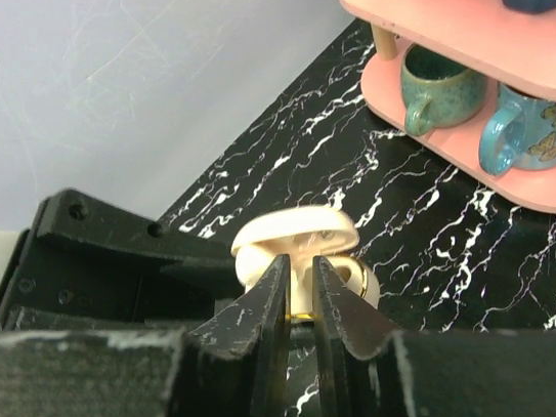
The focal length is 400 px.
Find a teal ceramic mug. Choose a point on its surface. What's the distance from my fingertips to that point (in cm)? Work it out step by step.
Where the fingertips would meet: at (298, 264), depth ≈ 14.9 cm
Teal ceramic mug: at (443, 92), depth ≈ 46.0 cm
Forward = object depth - fingertip depth = 46.0 - 14.9 = 31.1 cm
Right of the fingertips ≈ 16.4 cm
Down from the fingertips ≈ -15.7 cm
Distance = √(forward² + right² + down²) = √(31.1² + 16.4² + (-15.7)²) = 38.5 cm
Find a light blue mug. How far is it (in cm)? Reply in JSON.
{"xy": [531, 131], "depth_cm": 39.7}
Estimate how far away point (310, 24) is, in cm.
73.7
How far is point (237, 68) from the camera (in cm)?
67.6
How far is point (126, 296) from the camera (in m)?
0.183
